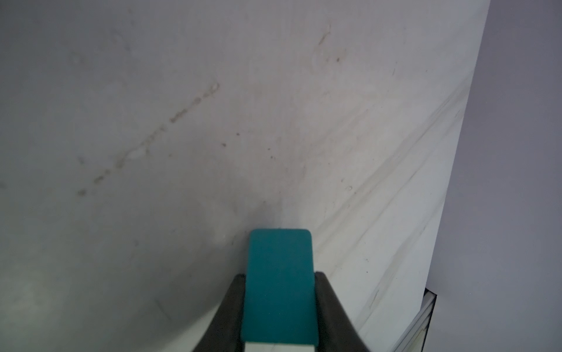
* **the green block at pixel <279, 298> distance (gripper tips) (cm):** 1.8
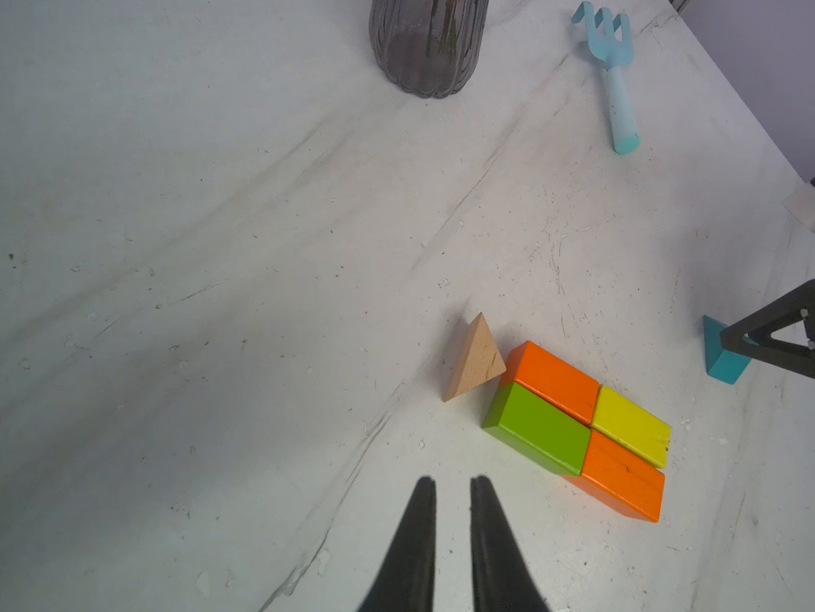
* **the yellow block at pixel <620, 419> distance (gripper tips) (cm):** 18.2
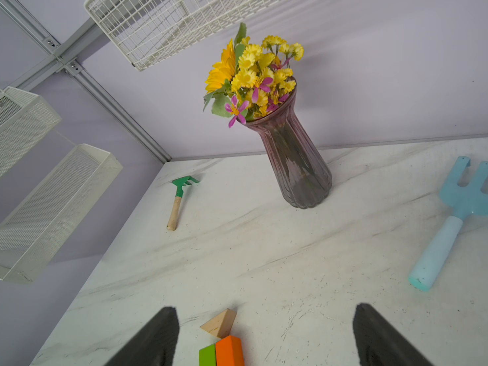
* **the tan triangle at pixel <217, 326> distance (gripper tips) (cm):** 30.8
